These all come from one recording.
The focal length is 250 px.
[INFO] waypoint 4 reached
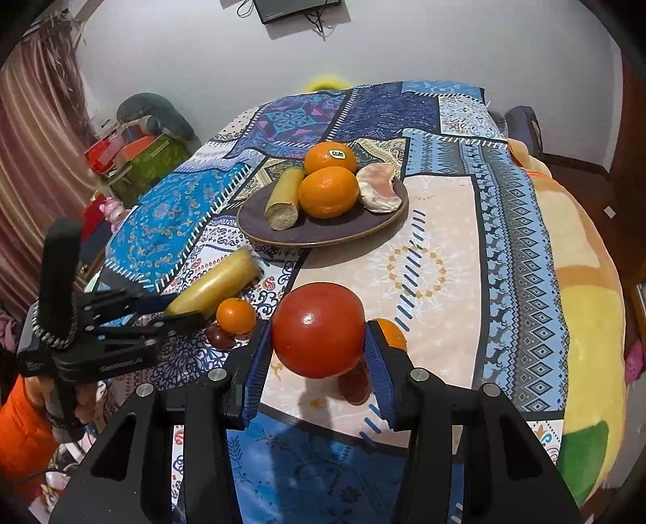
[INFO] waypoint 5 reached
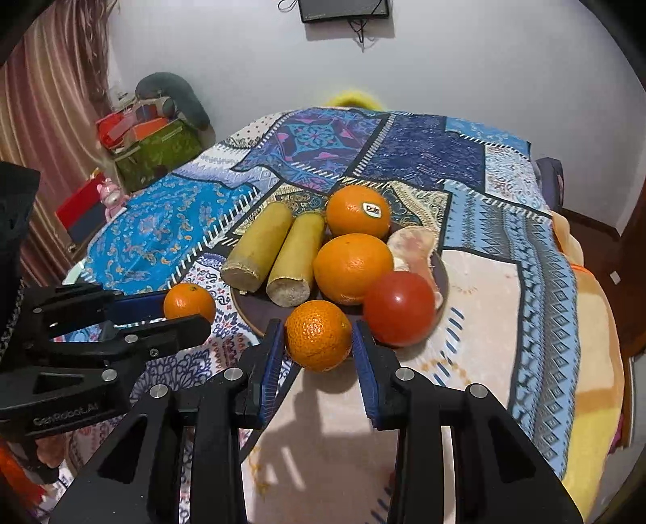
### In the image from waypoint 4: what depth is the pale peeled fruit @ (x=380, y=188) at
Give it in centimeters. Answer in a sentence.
It's about 26.2 centimeters away.

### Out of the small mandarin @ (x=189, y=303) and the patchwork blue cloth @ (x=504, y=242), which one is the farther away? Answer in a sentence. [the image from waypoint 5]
My answer is the patchwork blue cloth.

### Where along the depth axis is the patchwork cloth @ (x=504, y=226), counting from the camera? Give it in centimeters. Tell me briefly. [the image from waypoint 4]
Depth: 20.1 centimeters.

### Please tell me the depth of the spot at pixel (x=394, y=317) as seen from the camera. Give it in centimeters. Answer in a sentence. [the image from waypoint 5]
The camera is 14.3 centimeters from the spot at pixel (x=394, y=317).

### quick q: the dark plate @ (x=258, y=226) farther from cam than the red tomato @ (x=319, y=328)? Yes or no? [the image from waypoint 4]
Yes

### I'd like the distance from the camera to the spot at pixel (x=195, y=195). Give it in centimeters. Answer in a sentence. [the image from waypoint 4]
That's 37.9 centimeters.

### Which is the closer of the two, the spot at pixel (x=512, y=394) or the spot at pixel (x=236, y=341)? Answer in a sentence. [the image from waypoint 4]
The spot at pixel (x=512, y=394) is nearer.

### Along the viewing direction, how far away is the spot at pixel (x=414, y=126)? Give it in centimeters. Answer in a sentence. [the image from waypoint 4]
That's 36.0 centimeters.

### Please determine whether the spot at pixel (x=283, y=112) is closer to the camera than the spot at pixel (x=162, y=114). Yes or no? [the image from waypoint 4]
Yes

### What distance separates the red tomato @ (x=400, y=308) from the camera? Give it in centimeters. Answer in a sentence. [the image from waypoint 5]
It's about 14.2 centimeters away.

